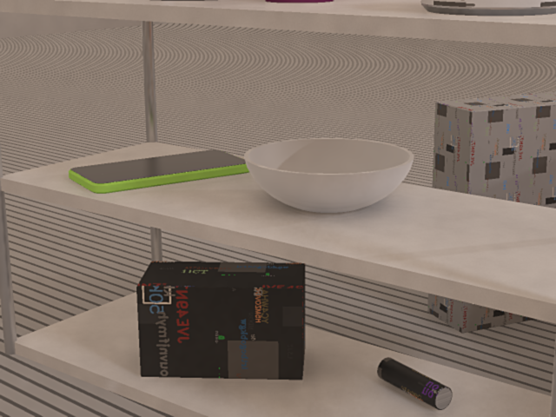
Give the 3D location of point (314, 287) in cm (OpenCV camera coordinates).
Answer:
(3.8, 8.2, 100.3)

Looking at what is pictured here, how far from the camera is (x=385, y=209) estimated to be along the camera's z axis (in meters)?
0.703

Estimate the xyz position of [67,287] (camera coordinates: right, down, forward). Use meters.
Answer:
(-0.219, 0.083, 1.008)

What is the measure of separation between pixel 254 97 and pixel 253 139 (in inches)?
18.73

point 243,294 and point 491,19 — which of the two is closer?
point 491,19

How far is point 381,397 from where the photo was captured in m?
0.739

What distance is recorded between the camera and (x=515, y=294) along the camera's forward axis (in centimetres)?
53.6

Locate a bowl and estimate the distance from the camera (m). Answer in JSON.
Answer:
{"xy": [328, 161], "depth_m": 0.767}

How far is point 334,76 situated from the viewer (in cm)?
254.4

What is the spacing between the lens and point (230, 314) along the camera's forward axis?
75.6 centimetres

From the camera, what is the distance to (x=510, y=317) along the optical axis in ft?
2.961

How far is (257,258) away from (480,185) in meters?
0.326

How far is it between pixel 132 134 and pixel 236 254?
29.60 inches

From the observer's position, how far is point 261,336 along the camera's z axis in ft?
2.493

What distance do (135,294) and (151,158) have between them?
0.590 ft

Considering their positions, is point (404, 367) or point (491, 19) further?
point (404, 367)

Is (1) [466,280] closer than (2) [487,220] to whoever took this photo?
Yes

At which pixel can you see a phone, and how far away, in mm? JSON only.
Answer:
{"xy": [157, 171], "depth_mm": 788}

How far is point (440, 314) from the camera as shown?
0.914 m
